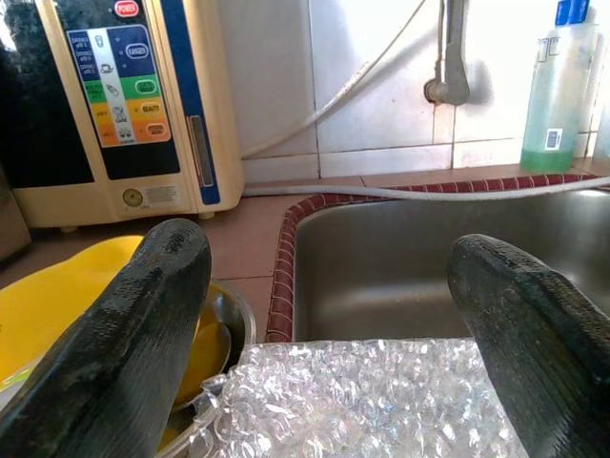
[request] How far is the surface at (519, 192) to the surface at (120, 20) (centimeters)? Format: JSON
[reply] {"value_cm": 46.4}
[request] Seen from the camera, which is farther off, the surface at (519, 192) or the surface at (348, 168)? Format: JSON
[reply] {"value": "surface at (348, 168)"}
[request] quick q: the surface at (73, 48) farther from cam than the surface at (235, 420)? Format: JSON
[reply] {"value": true}
